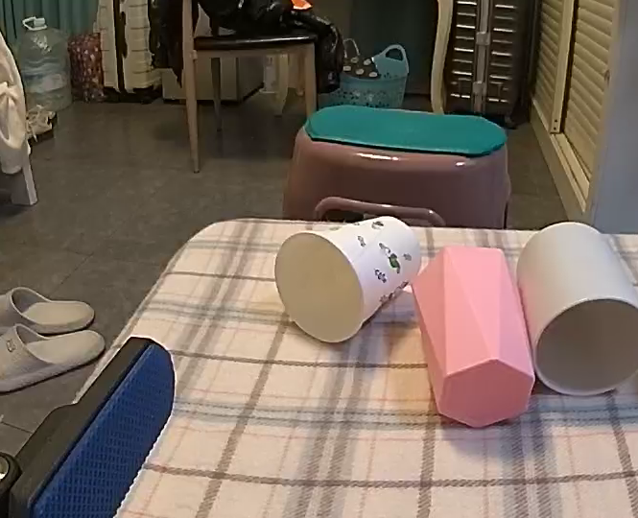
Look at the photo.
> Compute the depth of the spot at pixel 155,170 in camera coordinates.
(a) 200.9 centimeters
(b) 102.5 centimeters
a
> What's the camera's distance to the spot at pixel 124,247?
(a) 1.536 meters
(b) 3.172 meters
a
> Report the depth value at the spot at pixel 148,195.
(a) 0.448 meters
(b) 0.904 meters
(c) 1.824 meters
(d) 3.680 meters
c
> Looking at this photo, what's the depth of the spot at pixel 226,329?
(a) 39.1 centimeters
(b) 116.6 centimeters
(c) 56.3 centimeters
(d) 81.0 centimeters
a
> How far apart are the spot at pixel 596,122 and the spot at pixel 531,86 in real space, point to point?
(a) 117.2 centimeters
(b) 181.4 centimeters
a
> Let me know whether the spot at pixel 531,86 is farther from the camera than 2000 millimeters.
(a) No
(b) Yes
b
